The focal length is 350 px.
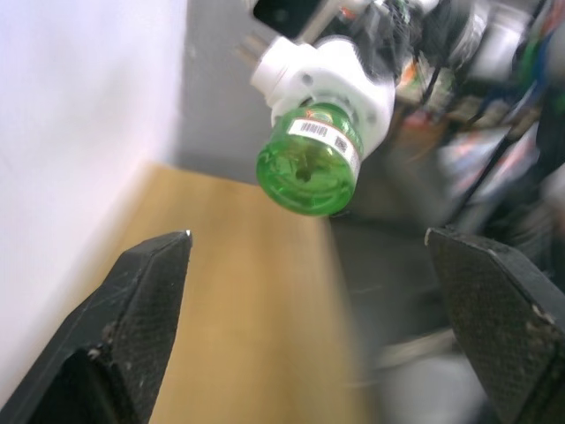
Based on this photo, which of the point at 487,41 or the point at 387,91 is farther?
the point at 487,41

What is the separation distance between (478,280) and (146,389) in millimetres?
74

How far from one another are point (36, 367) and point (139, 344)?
0.64 inches

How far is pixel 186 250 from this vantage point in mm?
100

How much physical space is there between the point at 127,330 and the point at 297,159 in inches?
4.29

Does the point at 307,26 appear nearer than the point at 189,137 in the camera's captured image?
Yes

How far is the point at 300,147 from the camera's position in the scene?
15.2 centimetres

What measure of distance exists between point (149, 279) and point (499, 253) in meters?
0.076

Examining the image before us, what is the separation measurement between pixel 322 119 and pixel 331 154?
0.057 ft

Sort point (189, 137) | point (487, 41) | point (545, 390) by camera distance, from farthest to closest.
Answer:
1. point (189, 137)
2. point (487, 41)
3. point (545, 390)

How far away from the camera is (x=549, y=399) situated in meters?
0.061

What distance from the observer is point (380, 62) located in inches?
7.45

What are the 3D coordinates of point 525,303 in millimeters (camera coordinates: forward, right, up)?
(64, 46, -17)

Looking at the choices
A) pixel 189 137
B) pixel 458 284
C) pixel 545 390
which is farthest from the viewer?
pixel 189 137

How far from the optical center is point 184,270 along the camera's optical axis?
3.85 inches

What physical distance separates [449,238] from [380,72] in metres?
0.125

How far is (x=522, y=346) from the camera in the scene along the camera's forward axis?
2.51 inches

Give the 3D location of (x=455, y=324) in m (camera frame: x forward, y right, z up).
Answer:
(0.086, 0.043, -0.028)

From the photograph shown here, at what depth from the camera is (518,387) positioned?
0.065 meters

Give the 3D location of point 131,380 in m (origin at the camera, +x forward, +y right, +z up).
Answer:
(0.064, -0.027, -0.031)

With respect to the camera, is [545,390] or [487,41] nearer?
[545,390]

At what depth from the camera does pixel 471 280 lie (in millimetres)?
80

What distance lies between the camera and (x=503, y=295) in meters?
0.069
